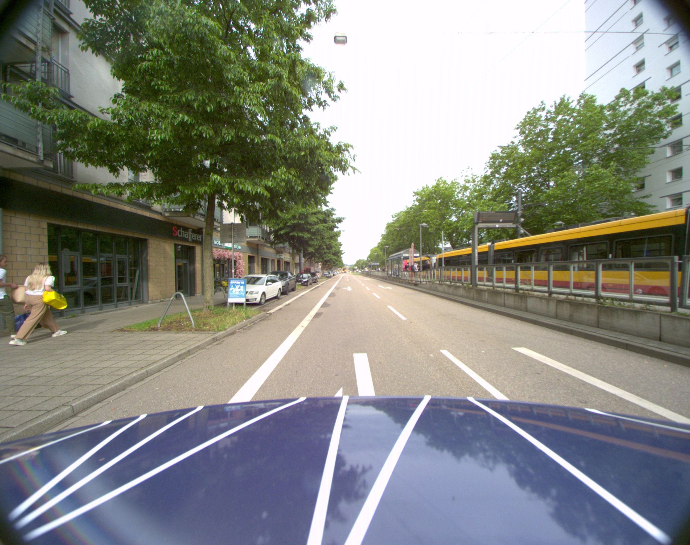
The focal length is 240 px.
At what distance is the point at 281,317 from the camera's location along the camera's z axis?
9351 mm

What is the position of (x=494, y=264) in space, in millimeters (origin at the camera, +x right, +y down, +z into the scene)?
(11370, -834, 18598)

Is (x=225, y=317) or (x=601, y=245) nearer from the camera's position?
(x=225, y=317)

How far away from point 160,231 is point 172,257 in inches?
58.2

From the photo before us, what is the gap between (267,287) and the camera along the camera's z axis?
12408 mm

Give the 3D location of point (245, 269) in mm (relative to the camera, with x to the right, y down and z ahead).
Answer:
(-8866, -531, 21245)

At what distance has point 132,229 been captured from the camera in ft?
32.8

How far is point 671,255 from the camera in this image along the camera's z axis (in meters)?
8.27

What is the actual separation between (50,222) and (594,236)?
2047cm

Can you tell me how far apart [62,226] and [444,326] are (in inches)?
479

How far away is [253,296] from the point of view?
11.3 meters

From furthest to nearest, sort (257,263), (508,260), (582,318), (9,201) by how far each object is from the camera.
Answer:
1. (257,263)
2. (508,260)
3. (9,201)
4. (582,318)

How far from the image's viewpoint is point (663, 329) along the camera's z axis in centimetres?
400

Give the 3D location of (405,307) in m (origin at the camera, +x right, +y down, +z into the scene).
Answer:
(2.56, 1.40, 10.47)

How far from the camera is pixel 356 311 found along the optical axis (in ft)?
32.9

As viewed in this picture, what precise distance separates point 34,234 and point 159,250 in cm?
463

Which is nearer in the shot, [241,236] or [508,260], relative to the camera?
[241,236]

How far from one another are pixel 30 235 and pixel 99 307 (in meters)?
5.32

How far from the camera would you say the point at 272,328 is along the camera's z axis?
751 cm

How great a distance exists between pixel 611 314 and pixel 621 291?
7747 millimetres

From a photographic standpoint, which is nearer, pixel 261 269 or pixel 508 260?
pixel 508 260

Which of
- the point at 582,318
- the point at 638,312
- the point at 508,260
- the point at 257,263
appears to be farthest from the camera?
the point at 257,263

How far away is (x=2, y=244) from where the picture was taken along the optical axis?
6313 millimetres
